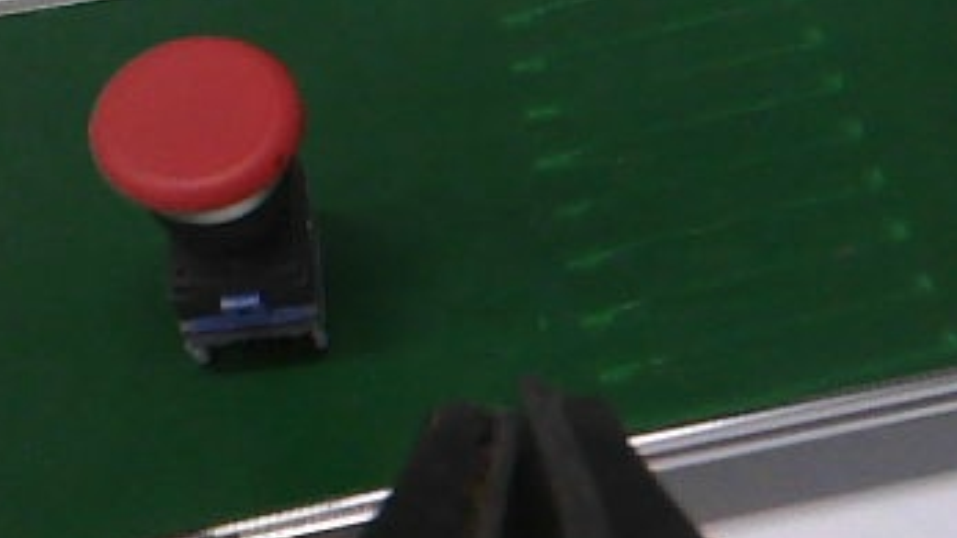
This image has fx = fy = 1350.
Confirm or deny: the red button is wider than 60 millimetres.
No.
Do you think the green conveyor belt or the red button is closer to the camera? Use a full sentence.
Of the two, the green conveyor belt and the red button, the one nearest the camera is the red button.
